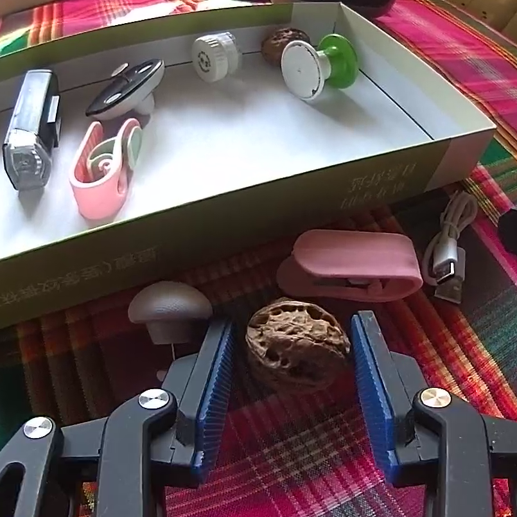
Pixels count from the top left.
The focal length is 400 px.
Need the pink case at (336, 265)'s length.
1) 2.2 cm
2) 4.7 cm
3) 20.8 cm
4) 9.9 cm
2

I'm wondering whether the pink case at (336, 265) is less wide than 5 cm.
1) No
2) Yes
2

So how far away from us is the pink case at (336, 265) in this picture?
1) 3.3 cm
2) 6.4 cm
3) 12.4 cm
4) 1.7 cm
3

